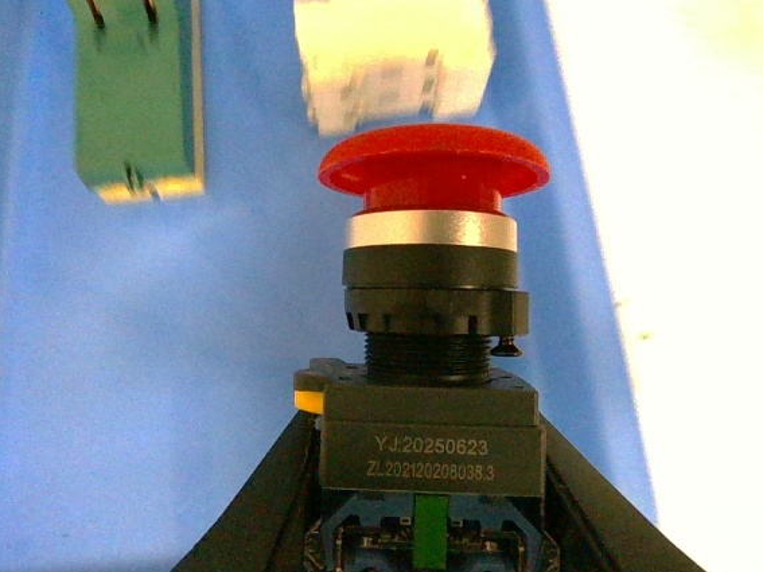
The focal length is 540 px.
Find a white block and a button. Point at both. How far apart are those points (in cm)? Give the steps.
White block: pixel (396, 53), depth ≈ 20.0 cm
Button: pixel (435, 226), depth ≈ 7.8 cm
Difference across the image ≈ 7.9 cm
Depth difference = 20.0 − 7.8 = 12.2 cm
Distance = √(difference across the image² + depth difference²) = √(7.9² + 12.2²) = 14.5 cm
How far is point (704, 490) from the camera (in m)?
0.200
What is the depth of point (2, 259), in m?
0.217
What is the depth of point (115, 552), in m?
0.191
